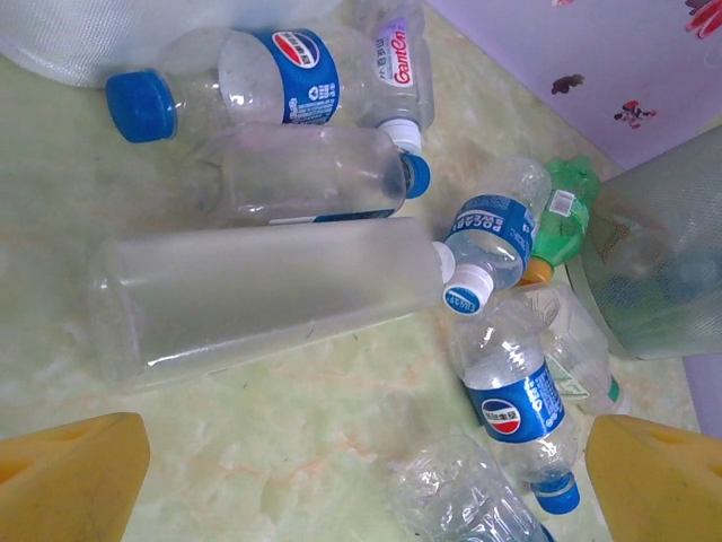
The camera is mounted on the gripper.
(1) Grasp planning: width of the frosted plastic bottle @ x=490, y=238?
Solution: Around 5.7 cm across.
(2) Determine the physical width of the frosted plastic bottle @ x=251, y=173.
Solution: My estimate is 5.0 cm.
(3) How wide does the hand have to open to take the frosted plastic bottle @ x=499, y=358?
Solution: The frosted plastic bottle @ x=499, y=358: about 5.3 cm.
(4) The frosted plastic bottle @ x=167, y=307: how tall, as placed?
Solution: It's 5.7 cm tall.
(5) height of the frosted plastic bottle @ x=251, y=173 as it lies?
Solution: It stands 5.5 cm high.
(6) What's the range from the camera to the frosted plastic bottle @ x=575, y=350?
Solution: It's about 32.9 cm away.
